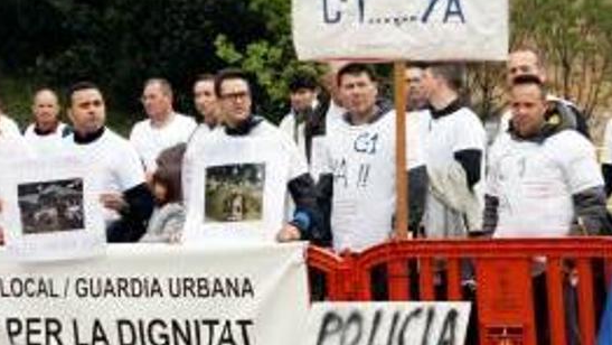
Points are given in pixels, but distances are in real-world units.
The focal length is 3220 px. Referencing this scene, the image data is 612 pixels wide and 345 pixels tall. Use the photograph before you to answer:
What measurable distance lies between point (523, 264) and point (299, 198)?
259 cm

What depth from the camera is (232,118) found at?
52.8ft

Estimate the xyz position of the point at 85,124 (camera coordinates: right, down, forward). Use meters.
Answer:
(-1.24, -0.27, 18.15)

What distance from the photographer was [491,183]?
614 inches

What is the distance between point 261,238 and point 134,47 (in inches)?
2138

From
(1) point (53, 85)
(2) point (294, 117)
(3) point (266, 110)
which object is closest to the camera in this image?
(2) point (294, 117)

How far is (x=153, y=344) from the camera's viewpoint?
592 inches

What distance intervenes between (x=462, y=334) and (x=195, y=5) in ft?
181

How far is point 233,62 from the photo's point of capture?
200ft

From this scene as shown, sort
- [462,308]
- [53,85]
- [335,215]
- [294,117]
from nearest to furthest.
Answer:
[462,308] → [335,215] → [294,117] → [53,85]

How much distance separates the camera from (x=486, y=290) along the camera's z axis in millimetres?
14056

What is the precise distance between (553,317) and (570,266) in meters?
0.24

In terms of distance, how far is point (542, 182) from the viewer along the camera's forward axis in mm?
15016

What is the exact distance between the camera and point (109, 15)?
69.9 metres

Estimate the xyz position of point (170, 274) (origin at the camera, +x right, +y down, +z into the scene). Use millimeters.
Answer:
(-627, 474, 14916)

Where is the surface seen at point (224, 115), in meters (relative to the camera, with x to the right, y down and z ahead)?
(-0.41, -0.29, 16.32)

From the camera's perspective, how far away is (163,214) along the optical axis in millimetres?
17287

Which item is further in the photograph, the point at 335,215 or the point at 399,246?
the point at 335,215

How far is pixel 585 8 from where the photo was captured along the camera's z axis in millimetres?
76147

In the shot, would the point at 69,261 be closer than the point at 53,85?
Yes

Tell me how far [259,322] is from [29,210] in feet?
4.83

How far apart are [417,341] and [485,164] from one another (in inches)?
129

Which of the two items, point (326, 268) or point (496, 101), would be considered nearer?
point (326, 268)
